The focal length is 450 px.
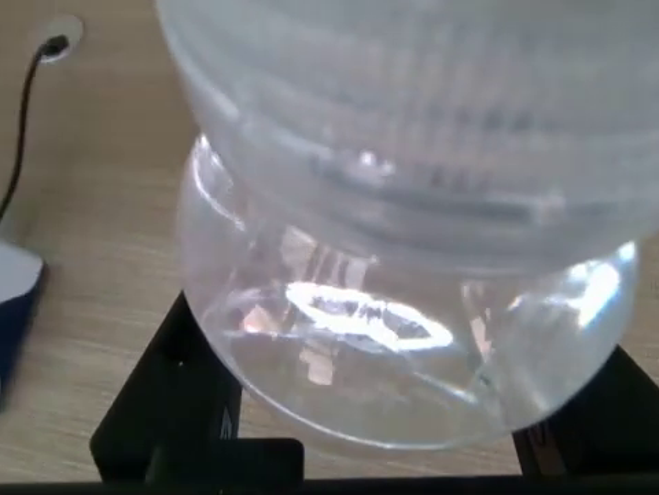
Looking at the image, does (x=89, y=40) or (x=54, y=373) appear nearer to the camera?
(x=54, y=373)

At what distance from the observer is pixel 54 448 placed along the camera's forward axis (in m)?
0.266

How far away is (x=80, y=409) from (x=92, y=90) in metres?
0.246

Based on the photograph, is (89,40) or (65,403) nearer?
(65,403)

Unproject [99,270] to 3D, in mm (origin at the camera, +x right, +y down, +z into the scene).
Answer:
(-157, 15, 301)

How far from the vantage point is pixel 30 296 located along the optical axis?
0.984 ft

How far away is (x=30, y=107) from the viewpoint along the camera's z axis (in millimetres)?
359

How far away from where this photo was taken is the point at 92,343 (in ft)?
0.940

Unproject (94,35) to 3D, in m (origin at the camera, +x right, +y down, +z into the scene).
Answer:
(-0.204, -0.184, 0.381)

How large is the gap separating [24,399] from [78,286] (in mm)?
77

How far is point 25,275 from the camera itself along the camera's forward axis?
0.295 meters

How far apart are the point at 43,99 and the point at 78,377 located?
23.2cm

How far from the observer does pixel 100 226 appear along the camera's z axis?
1.022ft

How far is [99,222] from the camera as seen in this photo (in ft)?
1.027

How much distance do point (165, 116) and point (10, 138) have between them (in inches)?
5.06

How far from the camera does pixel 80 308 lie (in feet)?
0.967

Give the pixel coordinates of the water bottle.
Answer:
(416,235)
